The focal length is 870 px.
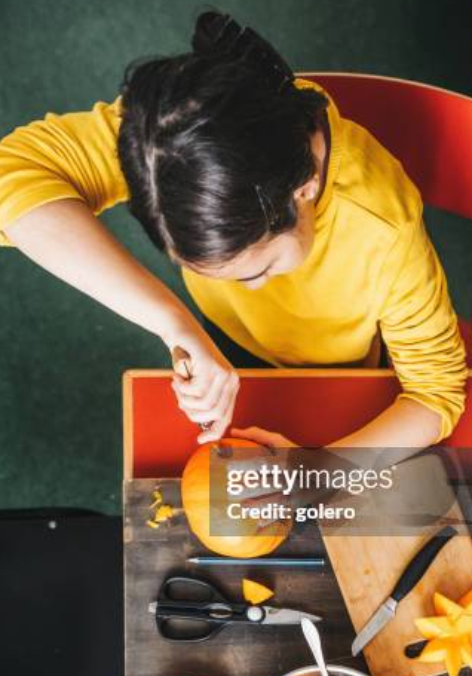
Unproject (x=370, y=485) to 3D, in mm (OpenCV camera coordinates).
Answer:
(162, 178, 1044)

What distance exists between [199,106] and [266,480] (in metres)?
0.46

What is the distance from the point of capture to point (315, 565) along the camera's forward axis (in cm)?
101

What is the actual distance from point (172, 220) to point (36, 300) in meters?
1.15

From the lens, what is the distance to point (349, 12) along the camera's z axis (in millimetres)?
1994

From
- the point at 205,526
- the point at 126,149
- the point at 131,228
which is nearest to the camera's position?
the point at 126,149

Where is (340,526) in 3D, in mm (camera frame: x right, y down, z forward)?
(123, 222, 1018)

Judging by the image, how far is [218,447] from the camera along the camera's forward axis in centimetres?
102

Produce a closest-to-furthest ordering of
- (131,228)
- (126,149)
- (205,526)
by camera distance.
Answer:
(126,149) < (205,526) < (131,228)

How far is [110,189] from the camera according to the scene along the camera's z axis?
1.04 meters

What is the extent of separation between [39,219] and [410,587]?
0.59m

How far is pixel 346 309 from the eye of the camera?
42.8 inches

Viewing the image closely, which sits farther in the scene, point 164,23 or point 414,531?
point 164,23

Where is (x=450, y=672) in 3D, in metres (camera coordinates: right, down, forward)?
(0.24, 0.37, 0.95)

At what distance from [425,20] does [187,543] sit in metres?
1.44

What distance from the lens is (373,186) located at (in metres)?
0.97

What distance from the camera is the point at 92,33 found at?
1999 mm

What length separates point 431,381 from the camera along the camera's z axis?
1.04m

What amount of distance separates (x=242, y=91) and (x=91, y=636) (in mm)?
758

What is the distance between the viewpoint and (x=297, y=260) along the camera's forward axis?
0.93m

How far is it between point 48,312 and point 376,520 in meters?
1.07

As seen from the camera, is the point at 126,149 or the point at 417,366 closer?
the point at 126,149

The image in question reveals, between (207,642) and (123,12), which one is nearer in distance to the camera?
(207,642)
